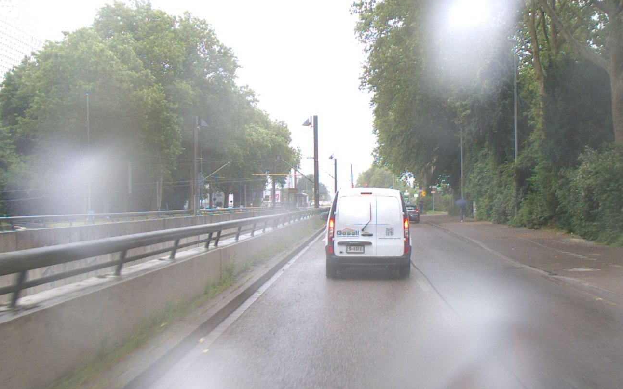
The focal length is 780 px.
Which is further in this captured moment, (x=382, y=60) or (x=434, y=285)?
(x=382, y=60)

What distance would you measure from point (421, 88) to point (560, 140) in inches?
1342

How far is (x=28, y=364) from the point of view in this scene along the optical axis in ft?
17.5

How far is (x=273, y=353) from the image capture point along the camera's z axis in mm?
8007

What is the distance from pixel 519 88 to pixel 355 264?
37842 millimetres

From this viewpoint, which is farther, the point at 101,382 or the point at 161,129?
the point at 161,129

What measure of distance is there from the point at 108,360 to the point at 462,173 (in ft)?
215

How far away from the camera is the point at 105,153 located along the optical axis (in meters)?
69.1

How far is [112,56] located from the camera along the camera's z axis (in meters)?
70.5

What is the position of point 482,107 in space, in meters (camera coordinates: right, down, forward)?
(10.89, -5.29, 48.87)

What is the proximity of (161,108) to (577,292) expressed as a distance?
2812 inches

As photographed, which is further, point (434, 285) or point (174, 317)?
point (434, 285)

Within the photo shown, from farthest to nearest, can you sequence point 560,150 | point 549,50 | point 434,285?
point 549,50 > point 560,150 > point 434,285

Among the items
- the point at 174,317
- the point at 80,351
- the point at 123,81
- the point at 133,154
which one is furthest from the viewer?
the point at 133,154

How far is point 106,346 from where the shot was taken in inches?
276

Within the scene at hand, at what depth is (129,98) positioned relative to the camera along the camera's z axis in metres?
70.3

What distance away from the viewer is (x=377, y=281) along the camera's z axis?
48.9ft

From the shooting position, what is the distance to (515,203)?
143 ft

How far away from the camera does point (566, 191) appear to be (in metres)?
30.9

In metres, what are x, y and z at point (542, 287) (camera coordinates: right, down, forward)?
(4.40, 1.69, 14.53)

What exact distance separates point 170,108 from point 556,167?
179ft

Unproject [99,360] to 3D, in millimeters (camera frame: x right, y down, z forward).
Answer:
(-1730, 1301, 6548)

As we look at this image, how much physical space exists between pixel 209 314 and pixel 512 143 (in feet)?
137
